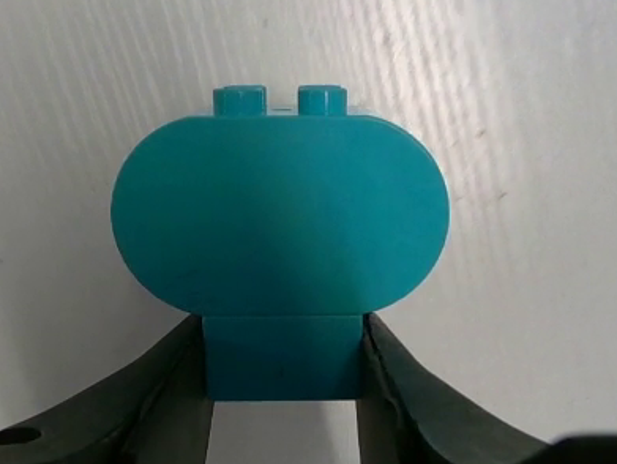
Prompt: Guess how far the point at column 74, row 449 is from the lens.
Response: It's 2.7 in away.

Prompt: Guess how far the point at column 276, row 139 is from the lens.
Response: It's 4.4 in away.

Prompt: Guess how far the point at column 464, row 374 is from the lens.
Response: It's 7.4 in away.

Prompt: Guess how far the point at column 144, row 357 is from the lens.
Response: It's 4.4 in away.

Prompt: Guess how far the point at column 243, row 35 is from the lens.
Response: It's 6.7 in away.

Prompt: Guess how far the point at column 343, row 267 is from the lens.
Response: It's 4.6 in away.

